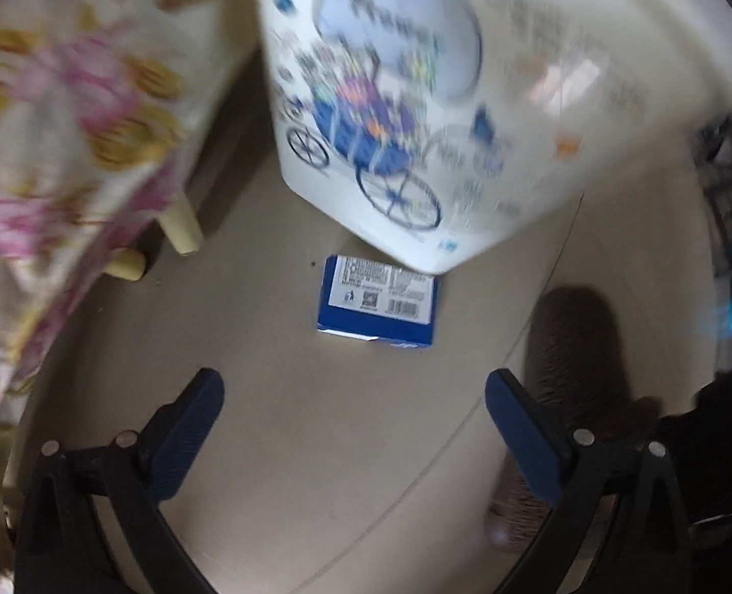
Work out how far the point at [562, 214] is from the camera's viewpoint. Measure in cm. 31
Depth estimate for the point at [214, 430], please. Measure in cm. 21
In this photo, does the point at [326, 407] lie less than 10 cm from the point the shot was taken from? no
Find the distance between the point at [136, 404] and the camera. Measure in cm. 19
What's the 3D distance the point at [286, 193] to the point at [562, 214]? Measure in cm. 31
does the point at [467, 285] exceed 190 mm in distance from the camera yes
